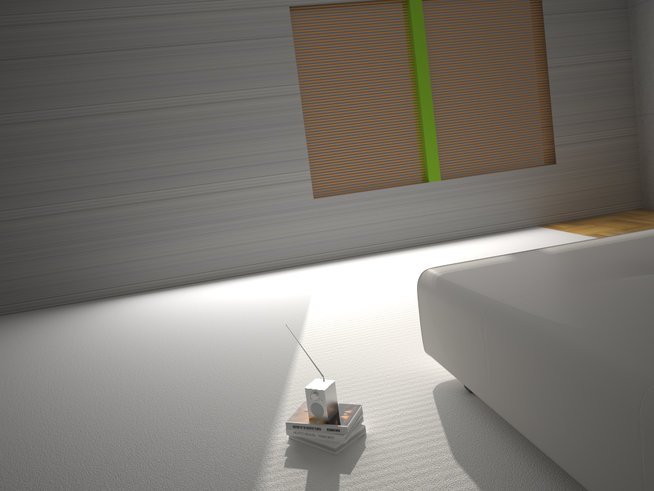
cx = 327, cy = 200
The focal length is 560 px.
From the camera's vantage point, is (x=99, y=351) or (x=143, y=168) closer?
(x=99, y=351)

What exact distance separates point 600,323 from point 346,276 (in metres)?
3.41

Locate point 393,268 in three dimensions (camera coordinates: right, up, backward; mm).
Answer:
(606, -622, -5174)

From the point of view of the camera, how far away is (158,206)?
5.46 m

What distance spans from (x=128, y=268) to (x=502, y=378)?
4.27m

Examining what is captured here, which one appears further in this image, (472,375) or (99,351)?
(99,351)

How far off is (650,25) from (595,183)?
1785 mm

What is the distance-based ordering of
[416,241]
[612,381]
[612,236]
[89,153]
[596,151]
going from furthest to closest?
[596,151], [416,241], [89,153], [612,236], [612,381]

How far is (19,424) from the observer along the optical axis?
279 centimetres

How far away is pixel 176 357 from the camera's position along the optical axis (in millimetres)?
3493

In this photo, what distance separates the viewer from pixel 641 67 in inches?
250

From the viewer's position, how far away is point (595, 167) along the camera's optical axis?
254 inches

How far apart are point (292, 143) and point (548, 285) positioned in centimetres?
380

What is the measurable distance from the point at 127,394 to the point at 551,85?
535 cm

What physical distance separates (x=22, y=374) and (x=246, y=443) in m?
1.98

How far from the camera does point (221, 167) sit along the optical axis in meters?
5.57

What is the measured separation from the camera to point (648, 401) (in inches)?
52.2

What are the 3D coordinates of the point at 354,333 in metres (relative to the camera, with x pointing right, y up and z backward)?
(0.17, -0.83, -3.52)

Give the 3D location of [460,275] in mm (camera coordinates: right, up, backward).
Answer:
(604, -338, -2549)

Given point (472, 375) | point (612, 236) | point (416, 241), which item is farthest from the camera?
point (416, 241)

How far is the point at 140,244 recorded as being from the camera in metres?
5.45

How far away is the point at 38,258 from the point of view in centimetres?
527

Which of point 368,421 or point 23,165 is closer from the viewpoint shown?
point 368,421
